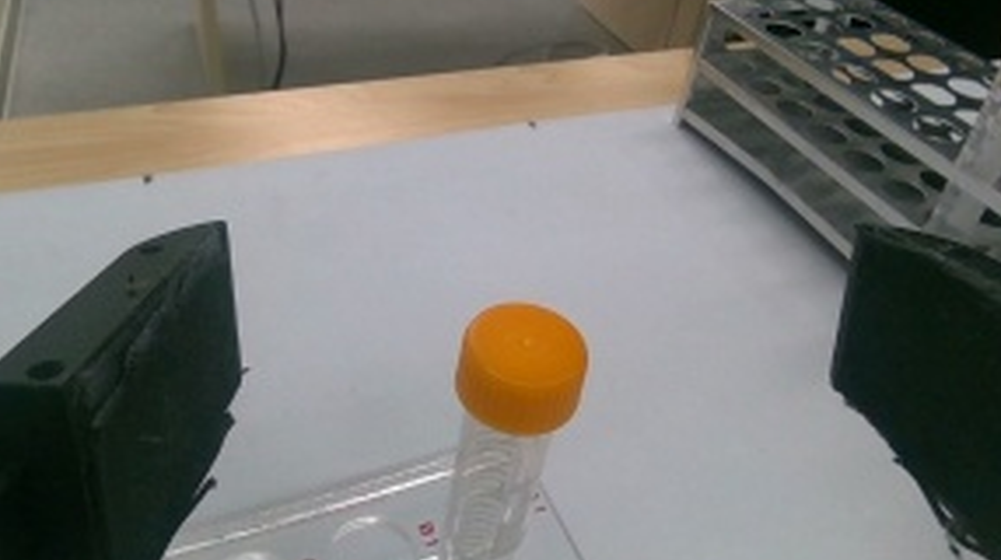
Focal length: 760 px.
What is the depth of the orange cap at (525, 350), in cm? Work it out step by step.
Real size ~ 2.2 cm
Edges: (509, 432), (534, 305)
Size in the image = sqrt((534 - 509)**2 + (432 - 305)**2) = 129 px
Depth = focal length * real size / size in the image = 760 * 2.2 / 129 = 13.0 cm
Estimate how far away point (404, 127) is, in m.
0.441
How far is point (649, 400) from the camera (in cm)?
27.6
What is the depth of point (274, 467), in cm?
23.9
